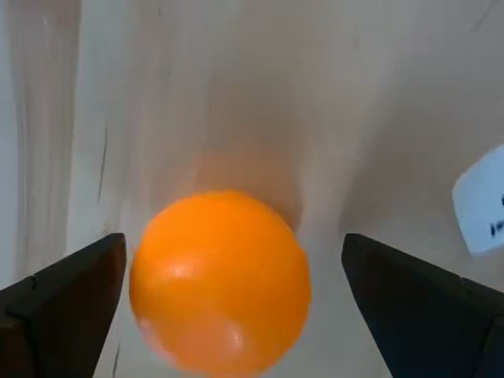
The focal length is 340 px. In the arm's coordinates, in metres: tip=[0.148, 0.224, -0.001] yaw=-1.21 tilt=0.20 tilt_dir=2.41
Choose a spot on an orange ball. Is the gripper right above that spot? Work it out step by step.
Orange ball: pixel (219, 280)
Going straight down, the gripper lands at: (243, 251)
Error right in the picture ≈ -0.003 m
Error up in the picture ≈ 0.009 m, after correcting for the viewing angle (in raw pixels, the point is below the landing spot)
Picture right, in the arm's axes = (cos(yaw), sin(yaw)) = (cos(-1.21), sin(-1.21)) = (0.353, -0.936)
Picture up, in the arm's axes = (-sin(yaw), cos(yaw)) = (0.936, 0.353)
Move = error right · picture right + error up · picture up = -0.003 · (0.353, -0.936) + 0.009 · (0.936, 0.353) = (0.007, 0.006) m
Goal = tip + move = (0.148, 0.224) + (0.007, 0.006) = (0.155, 0.230) m
Length of the move = √(0.007² + 0.006²) = 0.009 m
Lined up (within 0.02 m)? 0.009 < 0.02, so yes
